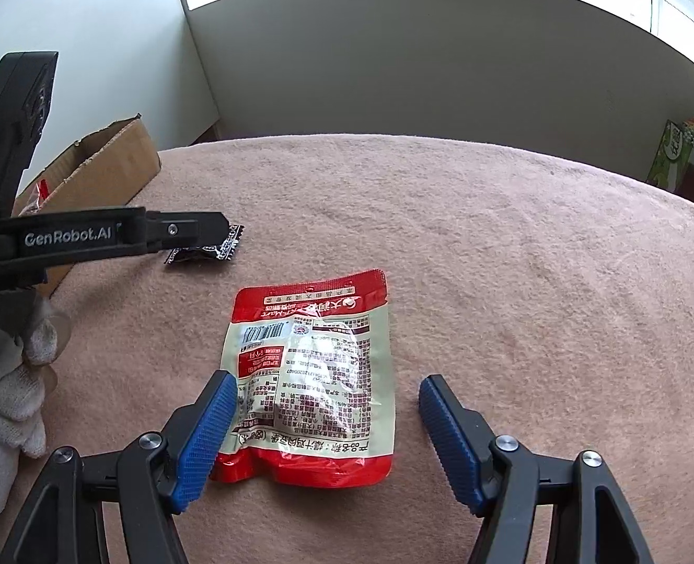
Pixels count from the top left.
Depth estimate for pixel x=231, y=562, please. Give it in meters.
0.078
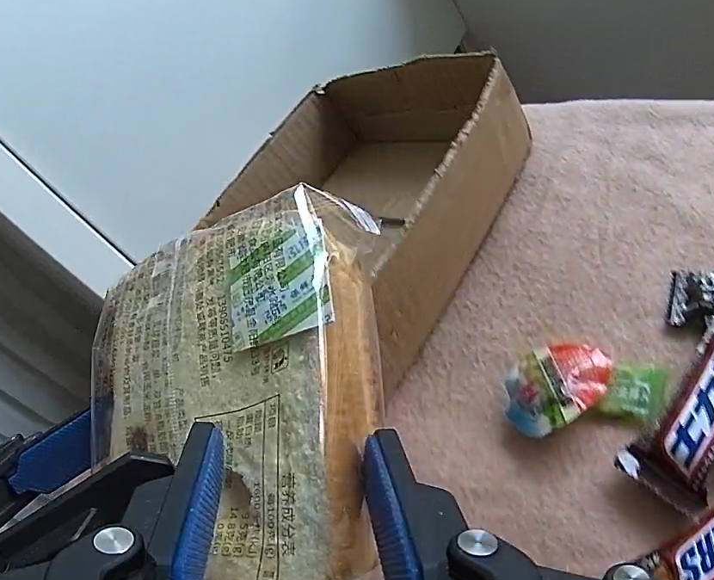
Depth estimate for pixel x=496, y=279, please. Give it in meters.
0.266
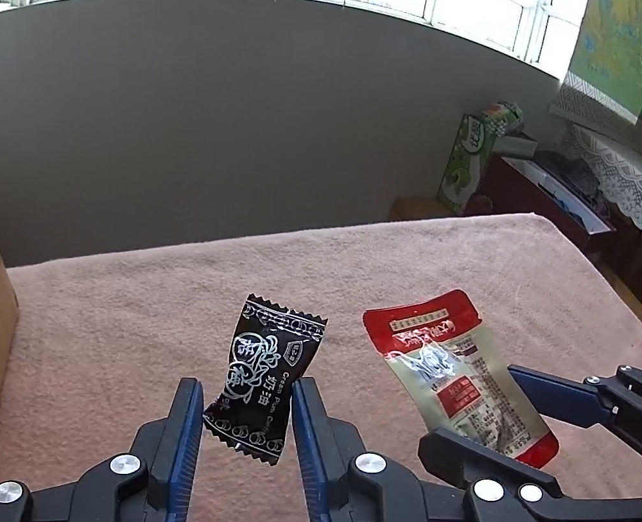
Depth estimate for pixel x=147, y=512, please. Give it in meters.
0.057
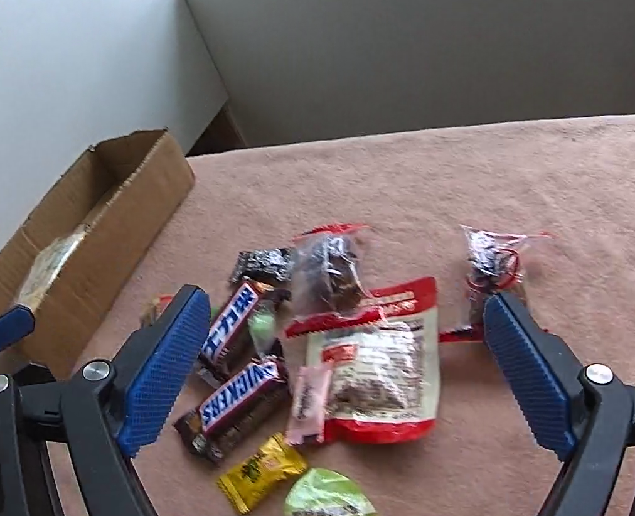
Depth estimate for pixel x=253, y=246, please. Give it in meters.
0.293
